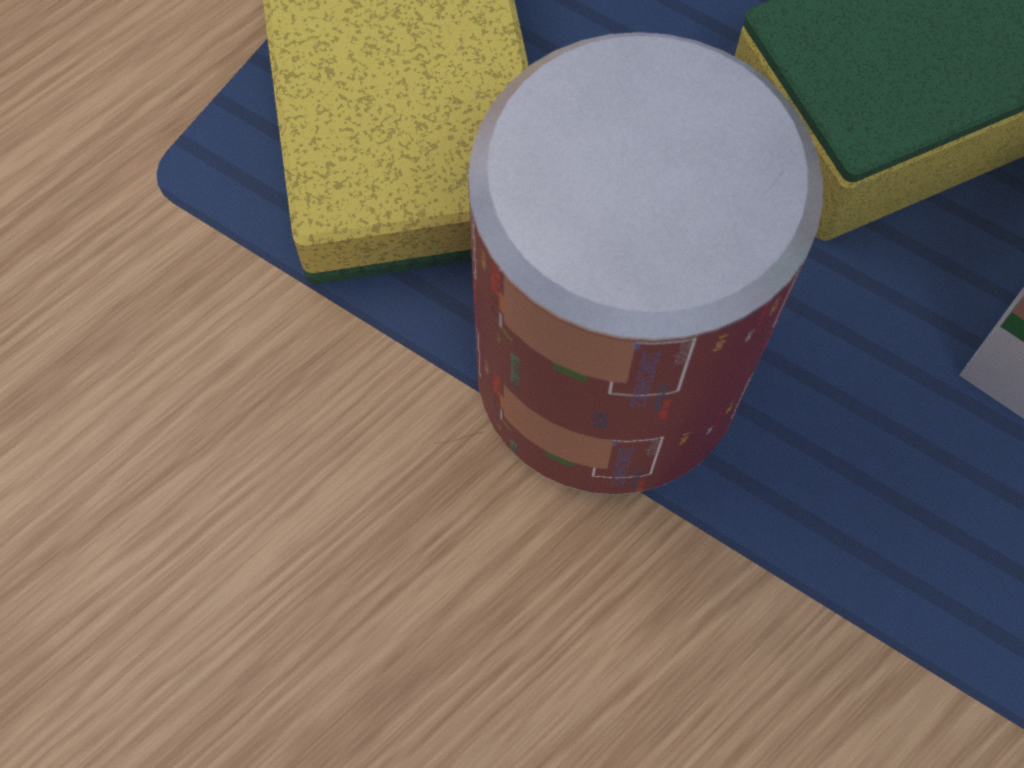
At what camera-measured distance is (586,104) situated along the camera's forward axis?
10.71 inches

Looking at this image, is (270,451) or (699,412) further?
(270,451)

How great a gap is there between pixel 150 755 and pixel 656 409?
15.7cm

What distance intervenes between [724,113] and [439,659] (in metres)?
0.158

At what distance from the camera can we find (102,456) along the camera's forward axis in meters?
0.358

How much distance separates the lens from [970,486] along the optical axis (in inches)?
14.01

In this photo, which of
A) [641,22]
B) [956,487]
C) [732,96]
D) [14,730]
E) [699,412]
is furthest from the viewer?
[641,22]

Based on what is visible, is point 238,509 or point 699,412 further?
point 238,509

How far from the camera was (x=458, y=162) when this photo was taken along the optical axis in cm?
36.4

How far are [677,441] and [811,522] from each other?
0.058 metres

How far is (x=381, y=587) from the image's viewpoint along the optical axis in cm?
34.4

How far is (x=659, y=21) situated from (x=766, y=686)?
211mm

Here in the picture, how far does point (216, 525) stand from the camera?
35.1cm

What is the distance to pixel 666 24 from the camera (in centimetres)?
41.5

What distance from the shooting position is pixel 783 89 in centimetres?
36.6

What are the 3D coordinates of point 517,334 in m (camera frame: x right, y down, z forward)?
(0.001, -0.011, 0.281)

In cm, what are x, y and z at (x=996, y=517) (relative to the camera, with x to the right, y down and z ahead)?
(13.2, 3.6, 35.3)
